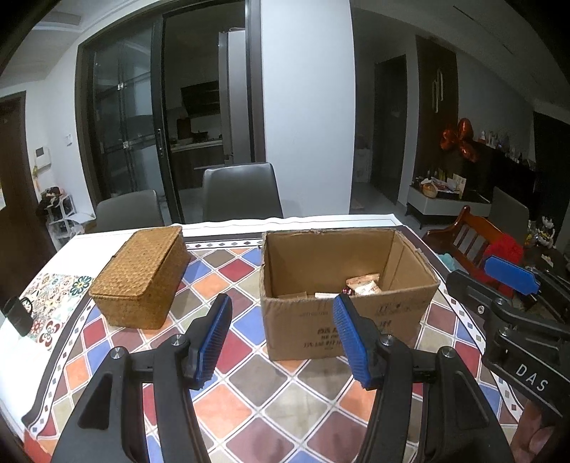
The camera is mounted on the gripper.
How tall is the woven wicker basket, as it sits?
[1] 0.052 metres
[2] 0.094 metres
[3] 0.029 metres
2
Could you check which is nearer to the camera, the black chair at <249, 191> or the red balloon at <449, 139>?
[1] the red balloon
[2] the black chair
2
